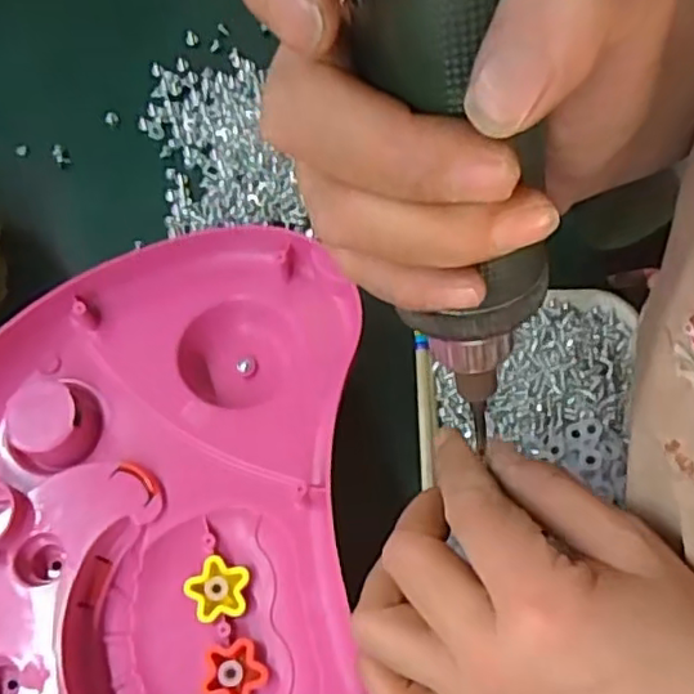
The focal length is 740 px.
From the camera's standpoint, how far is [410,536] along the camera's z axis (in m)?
0.244

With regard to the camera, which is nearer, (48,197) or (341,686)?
(341,686)

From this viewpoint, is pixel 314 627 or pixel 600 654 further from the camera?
pixel 314 627

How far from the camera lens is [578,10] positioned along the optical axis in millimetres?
140

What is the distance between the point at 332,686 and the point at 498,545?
0.103 m

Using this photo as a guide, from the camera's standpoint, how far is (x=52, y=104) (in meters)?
0.441

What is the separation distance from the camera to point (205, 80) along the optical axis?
44.7 cm

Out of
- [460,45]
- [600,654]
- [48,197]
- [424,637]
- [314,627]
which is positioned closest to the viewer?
[460,45]

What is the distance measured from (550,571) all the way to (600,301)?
0.178 metres

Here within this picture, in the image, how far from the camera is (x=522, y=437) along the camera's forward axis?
0.329 meters

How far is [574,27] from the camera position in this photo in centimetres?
14.1

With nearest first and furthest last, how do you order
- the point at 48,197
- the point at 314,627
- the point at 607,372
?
the point at 314,627 → the point at 607,372 → the point at 48,197

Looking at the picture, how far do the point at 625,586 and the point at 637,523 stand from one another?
0.097ft

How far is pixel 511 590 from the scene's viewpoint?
0.214m

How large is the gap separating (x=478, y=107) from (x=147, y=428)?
0.733 feet

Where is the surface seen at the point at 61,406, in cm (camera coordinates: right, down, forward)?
(-12.3, 2.7, 31.8)

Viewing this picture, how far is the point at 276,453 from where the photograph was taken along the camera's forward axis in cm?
31.6

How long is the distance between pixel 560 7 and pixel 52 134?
363mm

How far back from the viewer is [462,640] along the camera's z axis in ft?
0.738

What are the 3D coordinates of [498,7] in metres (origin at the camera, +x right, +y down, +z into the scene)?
(0.028, -0.063, 0.147)

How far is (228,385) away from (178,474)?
5.6 centimetres

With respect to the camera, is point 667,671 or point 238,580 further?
point 238,580

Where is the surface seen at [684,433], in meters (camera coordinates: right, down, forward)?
(0.105, 0.028, 0.230)
